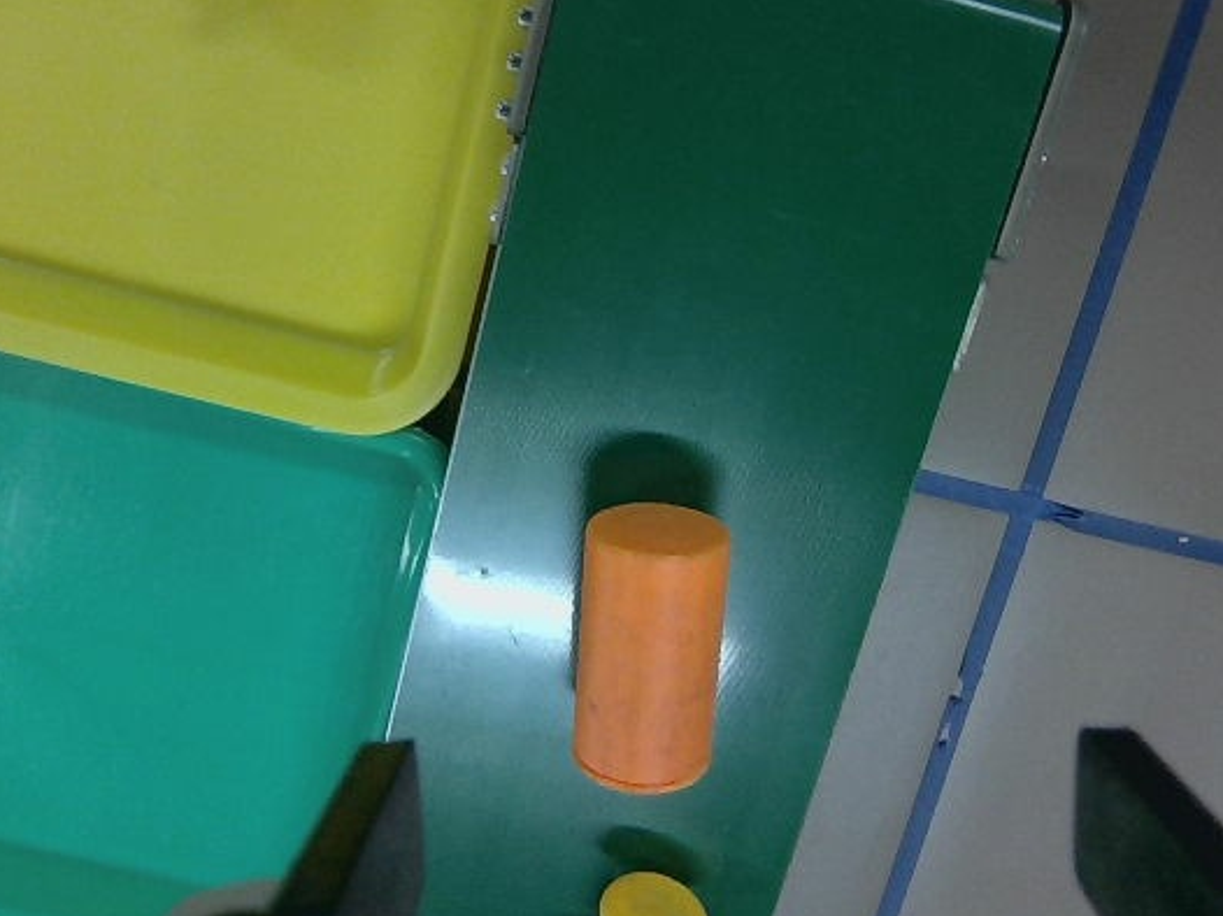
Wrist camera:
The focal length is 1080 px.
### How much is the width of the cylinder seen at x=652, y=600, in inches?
1.8 inches.

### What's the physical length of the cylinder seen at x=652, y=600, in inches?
3.7 inches.

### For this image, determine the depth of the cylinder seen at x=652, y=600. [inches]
13.1 inches.

